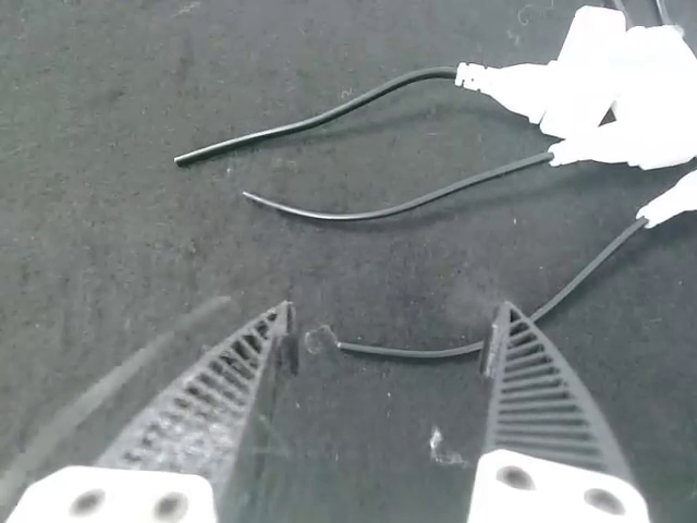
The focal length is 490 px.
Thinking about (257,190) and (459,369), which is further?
(257,190)

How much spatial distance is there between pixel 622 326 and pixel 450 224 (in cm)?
7.0

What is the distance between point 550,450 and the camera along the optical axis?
0.085 meters

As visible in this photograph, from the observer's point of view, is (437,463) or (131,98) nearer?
(437,463)

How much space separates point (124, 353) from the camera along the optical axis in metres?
0.191

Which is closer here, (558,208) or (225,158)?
(558,208)

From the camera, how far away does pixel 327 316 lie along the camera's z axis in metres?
0.187

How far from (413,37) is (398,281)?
0.120 metres

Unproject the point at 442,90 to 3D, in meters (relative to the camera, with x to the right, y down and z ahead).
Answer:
(0.044, -0.073, 0.219)

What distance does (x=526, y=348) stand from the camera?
11.0cm

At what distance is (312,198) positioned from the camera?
20.7 centimetres

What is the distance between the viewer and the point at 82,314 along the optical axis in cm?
19.9

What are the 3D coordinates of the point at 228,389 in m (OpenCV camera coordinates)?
(-0.023, 0.026, 0.098)

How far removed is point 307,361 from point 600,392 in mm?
101

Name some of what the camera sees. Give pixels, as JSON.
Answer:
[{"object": "thin black wire", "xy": [414, 353]}]

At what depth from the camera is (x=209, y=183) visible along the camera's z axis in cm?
21.5

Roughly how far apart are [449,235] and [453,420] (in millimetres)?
69

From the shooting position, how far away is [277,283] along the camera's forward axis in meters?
0.194
